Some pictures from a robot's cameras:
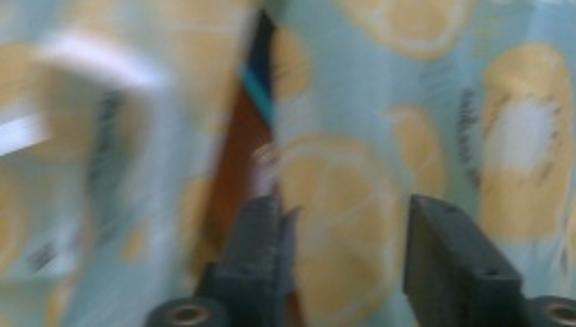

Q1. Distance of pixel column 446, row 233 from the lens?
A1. 8.8 centimetres

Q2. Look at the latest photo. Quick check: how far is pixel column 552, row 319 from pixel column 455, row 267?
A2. 1.7 centimetres

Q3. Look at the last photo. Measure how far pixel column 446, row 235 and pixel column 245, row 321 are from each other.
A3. 3.9 centimetres

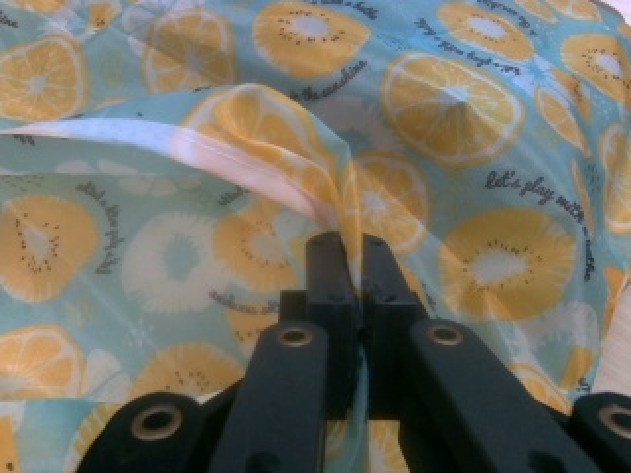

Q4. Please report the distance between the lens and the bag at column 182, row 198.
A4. 16.0 centimetres

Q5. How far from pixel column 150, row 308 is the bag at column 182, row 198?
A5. 4.2 centimetres

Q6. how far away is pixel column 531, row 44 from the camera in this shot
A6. 17.5 centimetres

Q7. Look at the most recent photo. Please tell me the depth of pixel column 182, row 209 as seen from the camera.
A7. 16.0 centimetres

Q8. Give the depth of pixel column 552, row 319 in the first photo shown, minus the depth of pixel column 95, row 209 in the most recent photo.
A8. -9.8 centimetres

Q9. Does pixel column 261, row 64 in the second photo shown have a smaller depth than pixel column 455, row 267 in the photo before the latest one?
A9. No

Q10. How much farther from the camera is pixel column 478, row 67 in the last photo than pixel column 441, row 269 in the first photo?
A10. 7.0 centimetres

